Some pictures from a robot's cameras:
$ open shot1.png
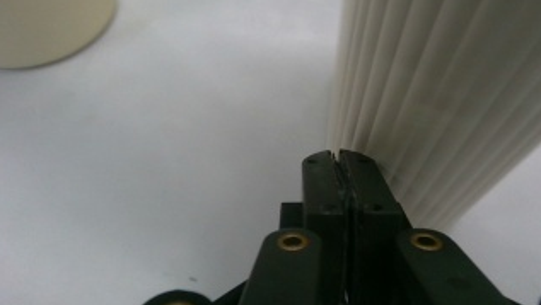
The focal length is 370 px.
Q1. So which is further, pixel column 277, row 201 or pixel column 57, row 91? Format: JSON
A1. {"estimate": "pixel column 57, row 91"}

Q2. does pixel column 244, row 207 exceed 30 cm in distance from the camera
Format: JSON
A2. {"estimate": false}

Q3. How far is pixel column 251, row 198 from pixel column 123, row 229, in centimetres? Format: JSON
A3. {"estimate_cm": 4.9}

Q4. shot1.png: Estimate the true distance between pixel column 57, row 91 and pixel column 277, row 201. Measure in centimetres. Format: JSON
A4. {"estimate_cm": 11.8}

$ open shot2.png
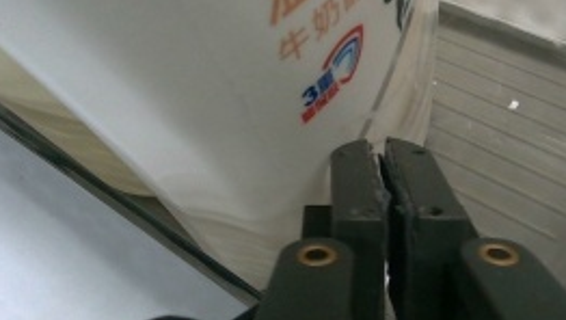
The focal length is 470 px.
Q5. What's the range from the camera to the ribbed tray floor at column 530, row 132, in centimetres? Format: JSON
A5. {"estimate_cm": 16.6}

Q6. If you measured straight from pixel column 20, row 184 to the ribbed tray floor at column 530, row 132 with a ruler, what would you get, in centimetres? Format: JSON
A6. {"estimate_cm": 20.6}

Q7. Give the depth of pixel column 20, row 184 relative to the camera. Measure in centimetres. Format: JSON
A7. {"estimate_cm": 20.8}

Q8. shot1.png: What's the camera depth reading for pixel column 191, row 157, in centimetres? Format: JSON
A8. {"estimate_cm": 15.8}

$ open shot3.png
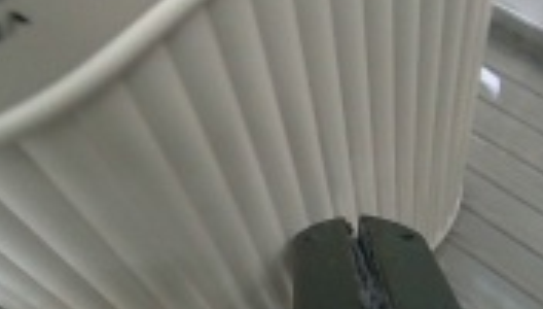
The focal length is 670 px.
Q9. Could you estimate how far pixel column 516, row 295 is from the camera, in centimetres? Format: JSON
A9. {"estimate_cm": 15.5}

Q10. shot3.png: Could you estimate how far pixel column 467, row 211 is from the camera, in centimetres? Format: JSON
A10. {"estimate_cm": 16.9}

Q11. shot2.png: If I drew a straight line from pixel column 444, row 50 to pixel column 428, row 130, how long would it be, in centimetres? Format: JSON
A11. {"estimate_cm": 3.9}

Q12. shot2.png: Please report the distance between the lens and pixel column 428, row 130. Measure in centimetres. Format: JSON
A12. {"estimate_cm": 17.6}

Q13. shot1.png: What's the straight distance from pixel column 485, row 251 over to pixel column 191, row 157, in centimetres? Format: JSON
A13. {"estimate_cm": 12.0}

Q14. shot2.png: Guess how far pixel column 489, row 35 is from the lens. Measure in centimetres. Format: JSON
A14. {"estimate_cm": 18.9}

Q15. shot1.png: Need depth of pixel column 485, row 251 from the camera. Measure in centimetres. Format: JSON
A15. {"estimate_cm": 12.9}

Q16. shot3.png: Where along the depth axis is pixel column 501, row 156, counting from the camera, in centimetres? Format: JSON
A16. {"estimate_cm": 17.6}

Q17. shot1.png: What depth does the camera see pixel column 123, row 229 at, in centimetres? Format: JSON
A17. {"estimate_cm": 14.4}

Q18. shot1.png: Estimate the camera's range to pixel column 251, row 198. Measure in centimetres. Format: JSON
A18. {"estimate_cm": 14.7}

